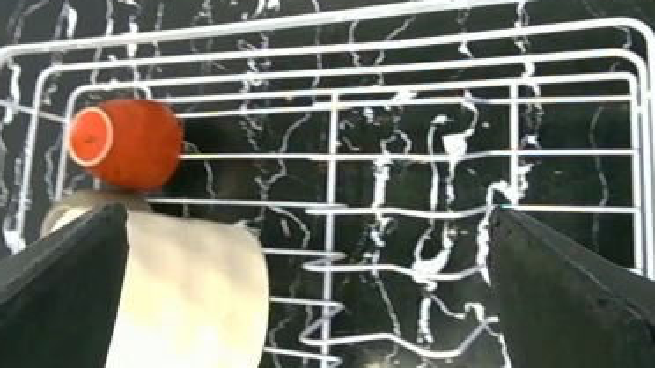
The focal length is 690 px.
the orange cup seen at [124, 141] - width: 3 inches
